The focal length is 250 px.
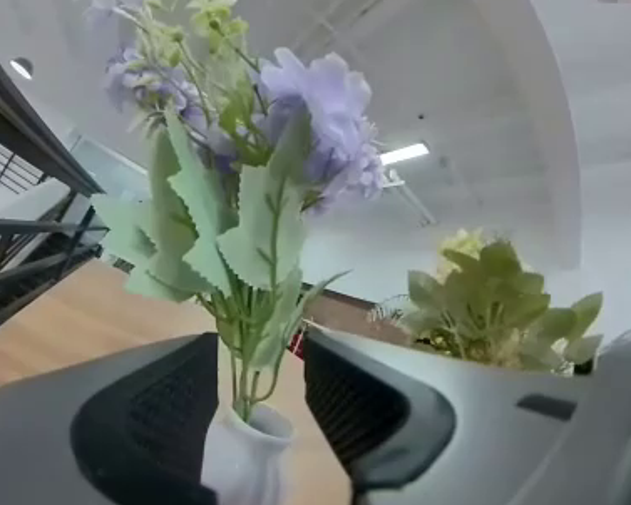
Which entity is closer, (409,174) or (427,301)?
(427,301)

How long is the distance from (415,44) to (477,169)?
6.600ft

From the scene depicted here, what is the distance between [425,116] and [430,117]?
0.223 feet

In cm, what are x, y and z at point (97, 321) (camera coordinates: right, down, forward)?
(-39.1, 14.7, 35.9)

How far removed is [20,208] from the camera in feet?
8.168

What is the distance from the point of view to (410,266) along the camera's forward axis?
14.032 feet

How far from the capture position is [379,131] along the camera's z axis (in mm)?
3536

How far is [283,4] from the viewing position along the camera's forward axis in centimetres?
203.1

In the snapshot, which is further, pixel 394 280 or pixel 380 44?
pixel 394 280

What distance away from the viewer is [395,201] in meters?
4.385

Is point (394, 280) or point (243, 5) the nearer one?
point (243, 5)

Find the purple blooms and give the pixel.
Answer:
(320, 101)

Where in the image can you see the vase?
[245, 462]

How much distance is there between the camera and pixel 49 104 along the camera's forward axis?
3.271 m

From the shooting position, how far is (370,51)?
2.355 m

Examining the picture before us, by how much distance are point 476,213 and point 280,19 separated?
3892 mm

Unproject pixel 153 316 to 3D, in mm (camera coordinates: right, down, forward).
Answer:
(-411, 183, 569)

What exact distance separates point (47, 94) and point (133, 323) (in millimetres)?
7414

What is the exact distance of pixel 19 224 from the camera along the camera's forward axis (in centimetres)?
38.6
